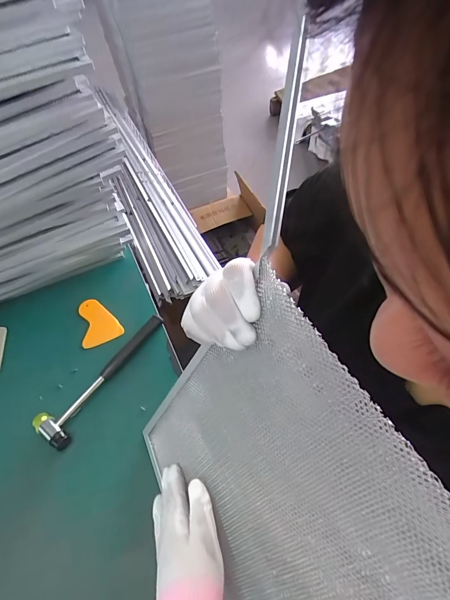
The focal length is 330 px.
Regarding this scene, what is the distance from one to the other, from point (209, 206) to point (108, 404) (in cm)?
92.9

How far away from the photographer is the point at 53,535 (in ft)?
1.409

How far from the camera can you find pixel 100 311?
60.3 centimetres

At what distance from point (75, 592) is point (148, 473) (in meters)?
0.148

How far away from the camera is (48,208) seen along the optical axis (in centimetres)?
51.4

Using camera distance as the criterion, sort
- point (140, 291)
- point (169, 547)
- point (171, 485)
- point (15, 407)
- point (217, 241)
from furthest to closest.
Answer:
point (217, 241)
point (140, 291)
point (15, 407)
point (171, 485)
point (169, 547)

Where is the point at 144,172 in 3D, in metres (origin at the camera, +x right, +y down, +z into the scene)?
(-0.254, -0.405, 1.049)

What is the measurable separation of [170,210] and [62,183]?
49.8 centimetres

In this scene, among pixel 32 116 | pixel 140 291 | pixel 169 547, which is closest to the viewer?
pixel 169 547

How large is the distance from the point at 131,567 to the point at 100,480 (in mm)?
114

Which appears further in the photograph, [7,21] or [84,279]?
[84,279]

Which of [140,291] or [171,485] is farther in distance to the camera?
[140,291]

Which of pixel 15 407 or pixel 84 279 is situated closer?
pixel 15 407

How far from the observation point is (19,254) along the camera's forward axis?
1.843 ft

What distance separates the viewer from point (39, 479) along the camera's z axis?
0.458 m

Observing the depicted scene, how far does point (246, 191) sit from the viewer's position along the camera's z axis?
1.240m

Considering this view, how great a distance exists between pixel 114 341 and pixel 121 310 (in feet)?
0.211

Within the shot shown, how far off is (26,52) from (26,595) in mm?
624

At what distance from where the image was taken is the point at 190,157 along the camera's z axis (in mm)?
1541

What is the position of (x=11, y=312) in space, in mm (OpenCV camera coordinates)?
(-395, 23, 611)

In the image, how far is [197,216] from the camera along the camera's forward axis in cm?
123.5

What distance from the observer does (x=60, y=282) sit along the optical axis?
2.109 ft

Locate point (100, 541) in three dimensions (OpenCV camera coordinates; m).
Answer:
(-0.164, 0.318, 0.436)
